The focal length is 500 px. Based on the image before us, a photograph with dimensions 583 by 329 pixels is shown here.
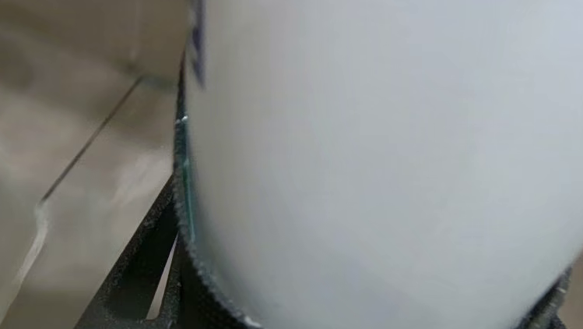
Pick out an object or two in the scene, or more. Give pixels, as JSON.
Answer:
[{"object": "wide white cylinder", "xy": [424, 113]}]

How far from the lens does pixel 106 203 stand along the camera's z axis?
12.73 inches

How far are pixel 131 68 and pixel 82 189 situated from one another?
121 millimetres

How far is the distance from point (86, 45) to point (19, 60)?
55 mm

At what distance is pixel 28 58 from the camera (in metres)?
0.397

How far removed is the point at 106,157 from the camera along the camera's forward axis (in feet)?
1.150

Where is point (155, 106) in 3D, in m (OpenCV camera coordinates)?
(-0.111, -0.046, 0.400)

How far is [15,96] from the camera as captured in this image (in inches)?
14.49

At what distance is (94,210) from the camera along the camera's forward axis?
0.318 meters

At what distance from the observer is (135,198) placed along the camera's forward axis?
33.6 cm

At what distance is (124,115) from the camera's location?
1.255 feet

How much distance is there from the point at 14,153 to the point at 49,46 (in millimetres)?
116

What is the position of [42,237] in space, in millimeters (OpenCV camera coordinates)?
(-148, 43, 282)

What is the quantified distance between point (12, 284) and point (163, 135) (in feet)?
0.537

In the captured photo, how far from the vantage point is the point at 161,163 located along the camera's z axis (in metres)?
0.363

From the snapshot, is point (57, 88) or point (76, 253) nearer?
point (76, 253)
